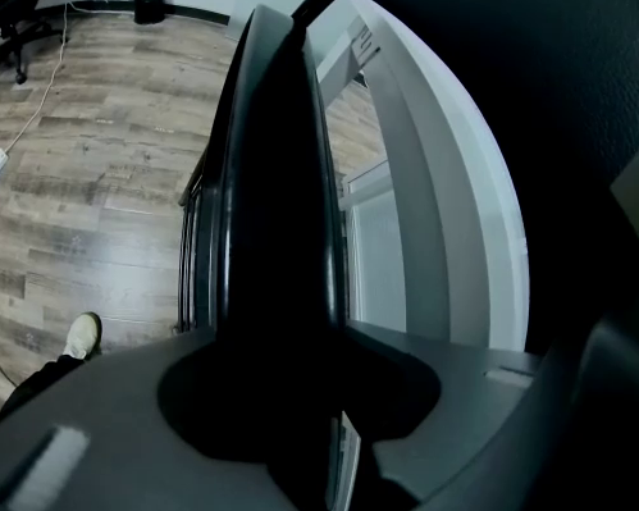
<question>the depth at pixel (434, 99)? Answer in a sentence.</question>
<answer>From the viewpoint of this photo, pixel (434, 99) is 0.098 meters away.</answer>
<question>I'm trying to figure out if pixel (384, 86) or pixel (176, 78) is closer to the camera. Which? Answer in a sentence.</question>
<answer>Comparing pixel (384, 86) and pixel (176, 78), the smaller distance from the camera belongs to pixel (384, 86).</answer>
<question>Let me know the depth of pixel (415, 80). Answer in a sentence.</question>
<answer>Pixel (415, 80) has a depth from the camera of 0.105 meters.</answer>
<question>In the actual world, pixel (415, 80) is how far from pixel (176, 78)? Answer in a sentence.</question>
<answer>distance from pixel (415, 80) to pixel (176, 78) is roughly 1.168 meters</answer>
<question>how far away is pixel (164, 155) from the camera in this shot
Answer in a sentence.</question>
<answer>The camera is separated from pixel (164, 155) by 0.561 meters.</answer>
<question>What's the distance from my viewpoint to pixel (159, 78)? Answer in a sentence.</question>
<answer>The camera sees pixel (159, 78) at a depth of 0.504 meters.</answer>
